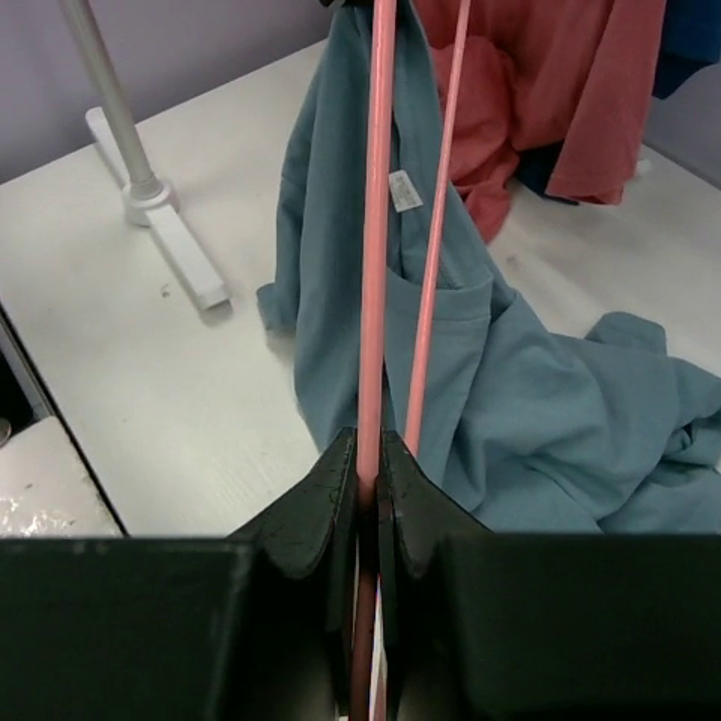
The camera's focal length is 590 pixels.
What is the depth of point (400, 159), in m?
0.33
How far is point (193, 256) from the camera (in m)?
0.60
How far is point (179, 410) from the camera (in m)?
0.53
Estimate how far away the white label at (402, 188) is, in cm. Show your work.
Real size ≈ 2.2 cm
Endpoints: (397, 172), (409, 209)
Apparent size = √((409 − 397)² + (209 − 172)²) = 39 px
Distance = focal length × real size ÷ apparent size = 590 × 2.2 ÷ 39 = 33.3 cm
